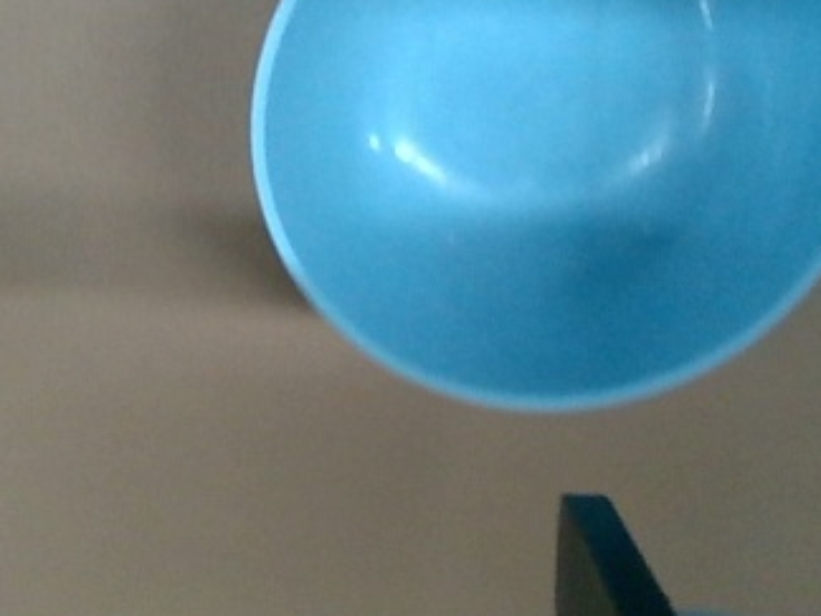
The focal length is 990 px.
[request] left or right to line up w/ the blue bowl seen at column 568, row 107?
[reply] right
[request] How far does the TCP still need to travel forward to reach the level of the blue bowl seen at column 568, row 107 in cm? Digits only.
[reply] 10.2
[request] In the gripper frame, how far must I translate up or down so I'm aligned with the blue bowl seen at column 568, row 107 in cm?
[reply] 7.2 up
